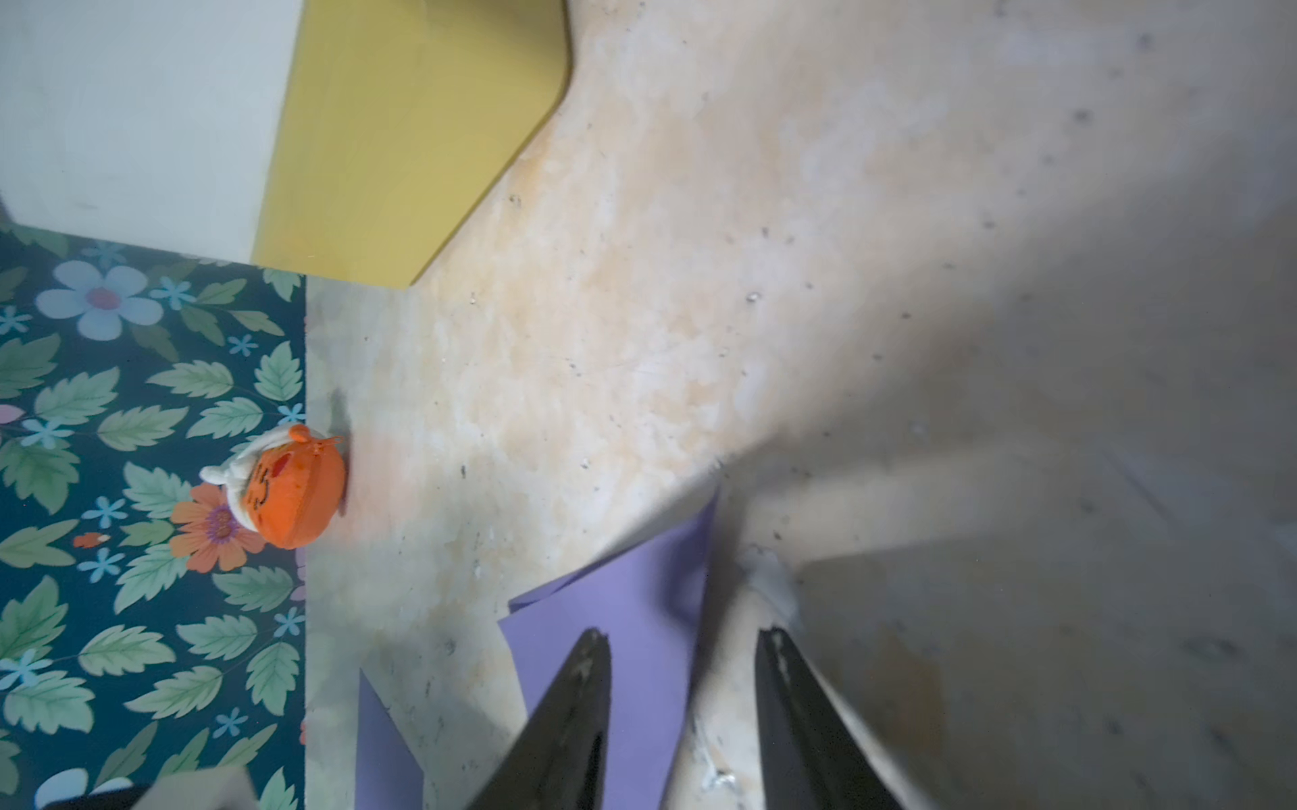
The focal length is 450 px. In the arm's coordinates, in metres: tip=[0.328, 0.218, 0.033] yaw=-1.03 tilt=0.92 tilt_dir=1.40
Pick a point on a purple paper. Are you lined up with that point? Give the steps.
Purple paper: at (637, 595)
Where the gripper would land if lowered straight down: (740, 621)
Offset right in the image ~ -0.035 m
Offset up in the image ~ -0.001 m
Image right, in the arm's axes = (cos(yaw), sin(yaw)) = (cos(-1.03), sin(-1.03)) = (0.515, -0.857)
Image up, in the arm's axes = (-sin(yaw), cos(yaw)) = (0.857, 0.515)
Move = offset right * image right + offset up * image up = -0.035 * (0.515, -0.857) + (-0.001) * (0.857, 0.515) = (-0.019, 0.029) m
Goal = tip + move = (0.328, 0.218) + (-0.019, 0.029) = (0.309, 0.247) m
Distance to move = sqrt((-0.019)**2 + 0.029**2) = 0.035 m
Lined up (within 0.02 m)? 0.035 >= 0.02, so no
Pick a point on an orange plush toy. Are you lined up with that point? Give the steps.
Orange plush toy: at (286, 476)
Where the gripper would land if lowered straight down: (740, 621)
Offset right in the image ~ -0.412 m
Offset up in the image ~ 0.009 m
Image right, in the arm's axes = (cos(yaw), sin(yaw)) = (cos(-1.03), sin(-1.03)) = (0.515, -0.857)
Image up, in the arm's axes = (-sin(yaw), cos(yaw)) = (0.857, 0.515)
Move = offset right * image right + offset up * image up = -0.412 * (0.515, -0.857) + 0.009 * (0.857, 0.515) = (-0.204, 0.358) m
Goal = tip + move = (0.328, 0.218) + (-0.204, 0.358) = (0.124, 0.576) m
Distance to move = sqrt((-0.204)**2 + 0.358**2) = 0.412 m
Lined up (within 0.02 m)? 0.412 >= 0.02, so no
